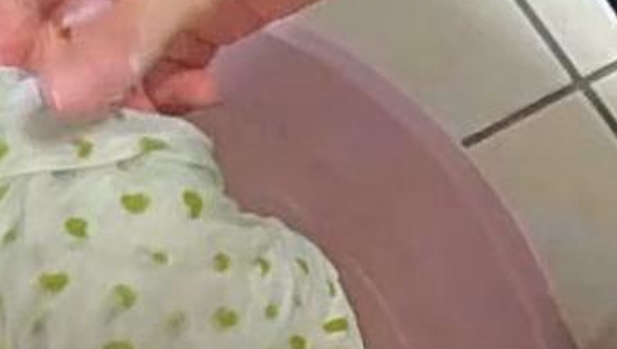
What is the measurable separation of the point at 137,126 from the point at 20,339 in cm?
6.9

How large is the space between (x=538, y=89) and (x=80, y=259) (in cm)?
49.2

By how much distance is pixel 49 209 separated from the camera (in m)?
0.338

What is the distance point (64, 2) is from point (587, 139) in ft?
1.483

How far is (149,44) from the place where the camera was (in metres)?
0.333

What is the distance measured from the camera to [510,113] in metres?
0.772

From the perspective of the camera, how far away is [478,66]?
0.776m

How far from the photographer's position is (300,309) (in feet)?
1.278

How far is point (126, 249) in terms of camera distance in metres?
0.341

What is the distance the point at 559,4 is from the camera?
2.584 feet

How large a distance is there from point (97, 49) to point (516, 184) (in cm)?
44.6

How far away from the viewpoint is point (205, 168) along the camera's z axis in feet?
1.200

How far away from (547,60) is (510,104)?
0.038 m

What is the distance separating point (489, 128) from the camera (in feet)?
2.510

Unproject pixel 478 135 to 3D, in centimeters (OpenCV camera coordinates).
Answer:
(10.0, -2.3, 76.1)

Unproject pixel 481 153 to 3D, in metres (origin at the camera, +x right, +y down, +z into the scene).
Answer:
(0.101, -0.012, 0.754)

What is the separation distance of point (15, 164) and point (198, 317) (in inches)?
2.61

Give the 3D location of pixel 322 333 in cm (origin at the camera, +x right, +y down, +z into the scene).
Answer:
(0.4, 5.0, 39.7)
